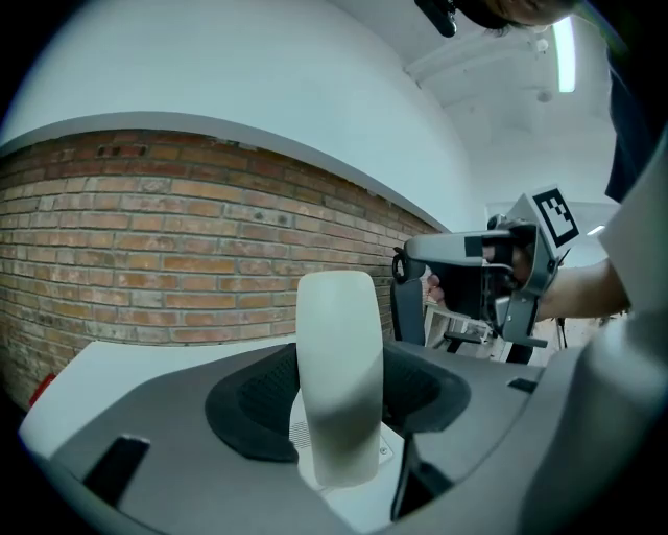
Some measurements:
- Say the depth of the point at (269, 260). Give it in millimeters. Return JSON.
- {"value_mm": 526}
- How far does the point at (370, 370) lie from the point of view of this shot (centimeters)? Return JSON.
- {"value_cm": 8.0}
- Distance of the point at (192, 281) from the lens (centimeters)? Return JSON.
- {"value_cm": 38.3}
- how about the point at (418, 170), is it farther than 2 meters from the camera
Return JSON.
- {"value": false}
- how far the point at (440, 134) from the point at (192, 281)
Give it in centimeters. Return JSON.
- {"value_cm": 206.1}
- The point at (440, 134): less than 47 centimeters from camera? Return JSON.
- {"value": false}
